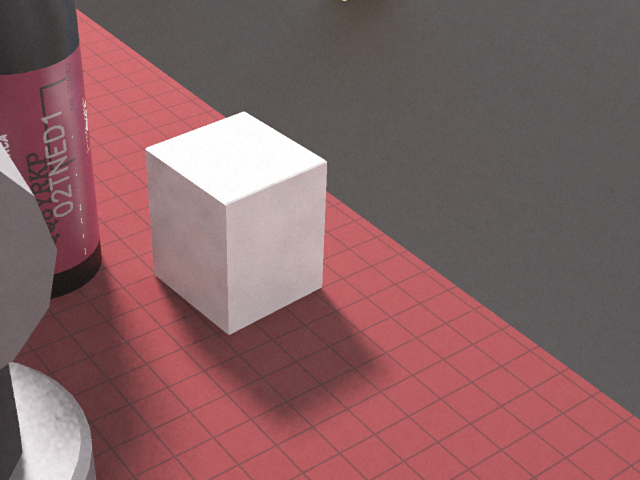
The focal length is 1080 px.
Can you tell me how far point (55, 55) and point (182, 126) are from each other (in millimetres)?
221

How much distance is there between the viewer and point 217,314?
1.756 feet

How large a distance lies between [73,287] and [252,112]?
85.33 inches

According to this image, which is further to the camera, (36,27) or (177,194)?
(177,194)

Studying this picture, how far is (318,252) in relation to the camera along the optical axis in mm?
553

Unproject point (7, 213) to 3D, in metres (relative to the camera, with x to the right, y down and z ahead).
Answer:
(-0.092, -0.008, 0.318)

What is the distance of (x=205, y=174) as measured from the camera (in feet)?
1.67

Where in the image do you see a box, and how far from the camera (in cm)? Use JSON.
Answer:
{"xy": [237, 219], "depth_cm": 50.0}

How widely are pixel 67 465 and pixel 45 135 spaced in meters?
0.17

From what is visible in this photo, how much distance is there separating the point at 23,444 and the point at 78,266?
0.487 ft

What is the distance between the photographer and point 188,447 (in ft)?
1.55

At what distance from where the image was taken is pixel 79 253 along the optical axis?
55.2 centimetres

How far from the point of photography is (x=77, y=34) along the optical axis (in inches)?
19.88

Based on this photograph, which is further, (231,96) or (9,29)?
(231,96)

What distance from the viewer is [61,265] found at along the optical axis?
0.55 m

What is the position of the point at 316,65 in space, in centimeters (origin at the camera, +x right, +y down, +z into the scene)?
(-1.0, -47.5, 293.0)

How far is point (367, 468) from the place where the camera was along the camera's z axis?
18.31 inches

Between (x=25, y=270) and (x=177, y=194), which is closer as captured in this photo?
(x=25, y=270)
